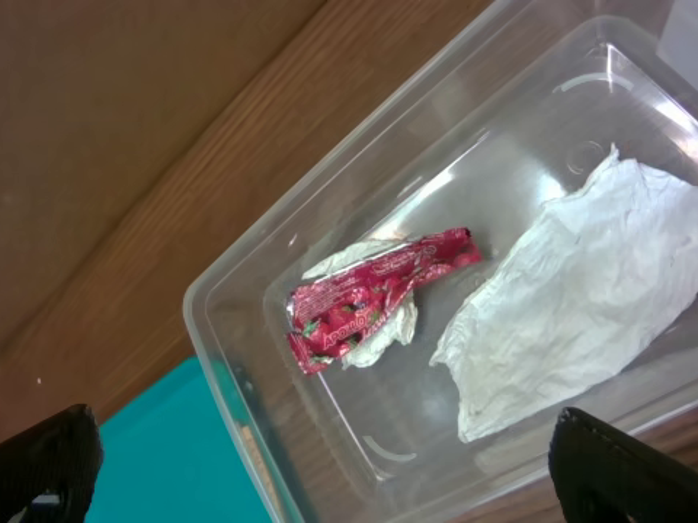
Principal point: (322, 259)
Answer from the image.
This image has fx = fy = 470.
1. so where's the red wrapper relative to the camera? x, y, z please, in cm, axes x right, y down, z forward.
[1.3, 3.1, 31.5]
